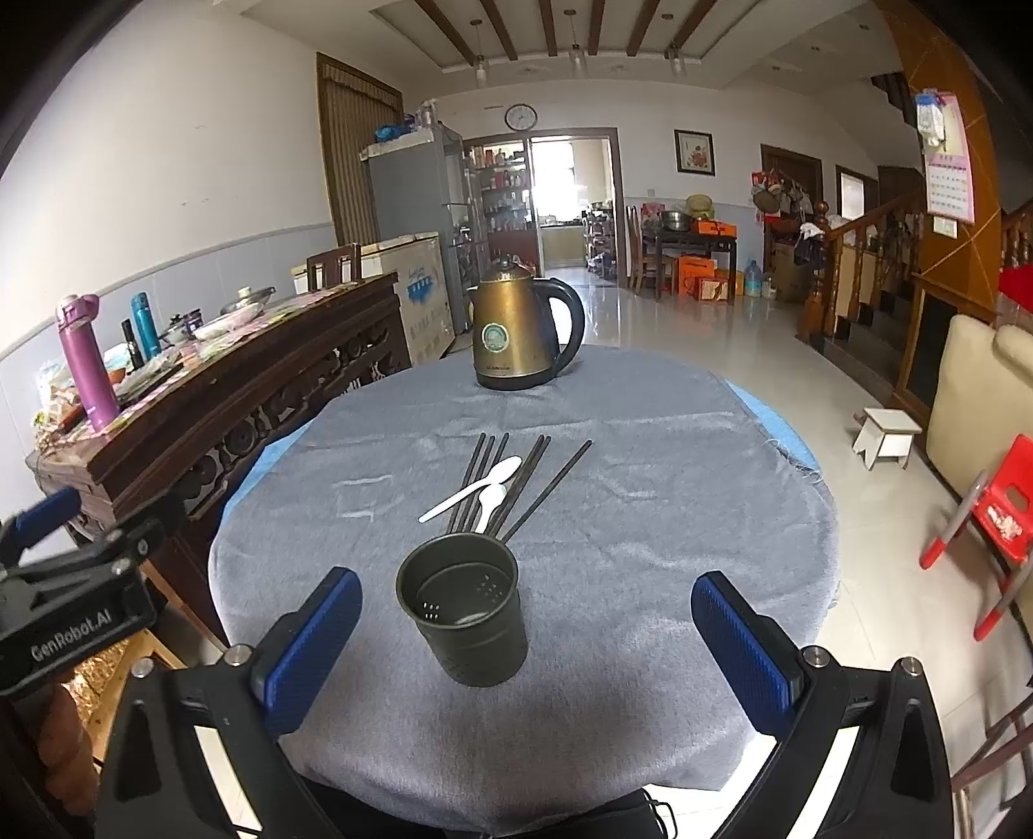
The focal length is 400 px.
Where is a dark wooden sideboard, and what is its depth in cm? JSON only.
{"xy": [199, 438], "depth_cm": 45.0}
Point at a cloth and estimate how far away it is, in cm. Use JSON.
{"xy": [618, 700], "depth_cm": 25.2}
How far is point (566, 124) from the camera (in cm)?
334.9
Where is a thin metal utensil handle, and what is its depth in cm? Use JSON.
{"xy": [582, 450], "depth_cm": 52.9}
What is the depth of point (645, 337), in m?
2.73
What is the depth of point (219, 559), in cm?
39.2
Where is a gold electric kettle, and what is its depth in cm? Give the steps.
Position in the image: (518, 353)
Edge pixels: (473, 326), (584, 318)
Apparent size = √((584 - 473)² + (326 - 318)²) = 111 px
Physical size ≈ 19.7 cm
Distance from the camera = focal length · physical size / apparent size = 400 · 19.7 / 111 = 71.0 cm
